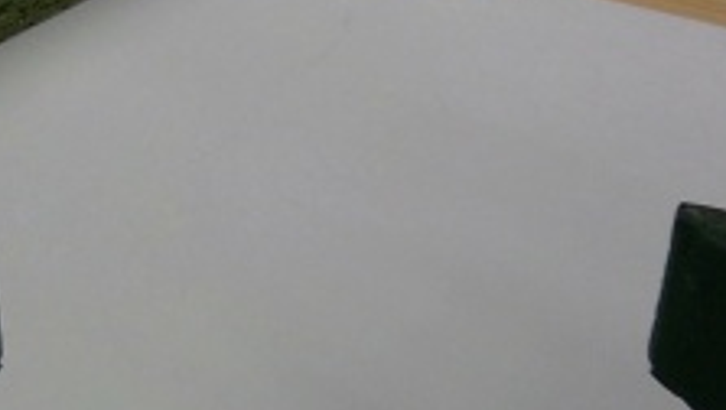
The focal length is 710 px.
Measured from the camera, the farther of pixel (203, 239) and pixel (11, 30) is pixel (11, 30).
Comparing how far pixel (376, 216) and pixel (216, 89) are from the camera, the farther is pixel (216, 89).
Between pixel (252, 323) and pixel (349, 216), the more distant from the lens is pixel (349, 216).
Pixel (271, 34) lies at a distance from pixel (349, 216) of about 0.16 m.
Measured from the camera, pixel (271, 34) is 0.41 m away.
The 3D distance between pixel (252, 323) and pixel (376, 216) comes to 0.07 m.
